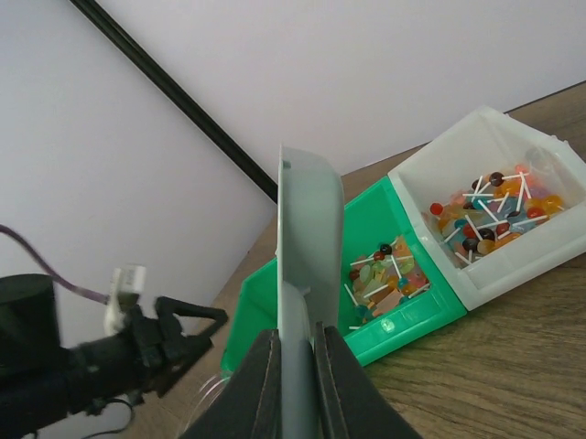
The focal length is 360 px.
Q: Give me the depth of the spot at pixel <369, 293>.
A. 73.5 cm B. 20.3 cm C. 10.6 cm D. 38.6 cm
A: D.
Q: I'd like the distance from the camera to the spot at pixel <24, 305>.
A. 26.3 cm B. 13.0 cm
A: A.
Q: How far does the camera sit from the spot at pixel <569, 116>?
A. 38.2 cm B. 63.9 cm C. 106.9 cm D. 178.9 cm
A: A.
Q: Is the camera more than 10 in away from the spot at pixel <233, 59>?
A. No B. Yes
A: B.
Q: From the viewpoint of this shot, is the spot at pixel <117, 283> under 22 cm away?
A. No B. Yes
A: A.
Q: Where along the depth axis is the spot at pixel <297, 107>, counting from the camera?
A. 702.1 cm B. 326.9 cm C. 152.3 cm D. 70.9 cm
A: D.
